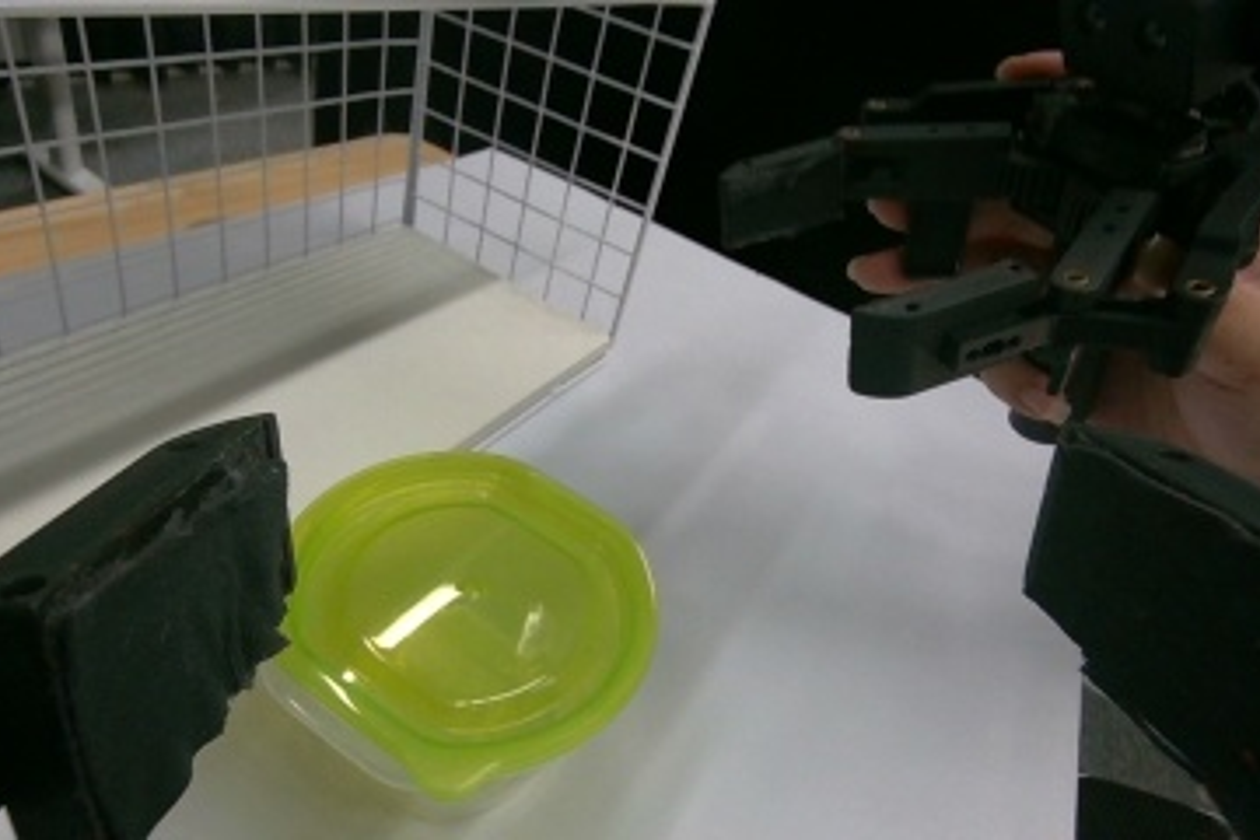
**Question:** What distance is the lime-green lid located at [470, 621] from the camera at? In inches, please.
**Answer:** 8.1 in

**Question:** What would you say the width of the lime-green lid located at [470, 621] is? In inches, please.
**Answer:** 4.0 in

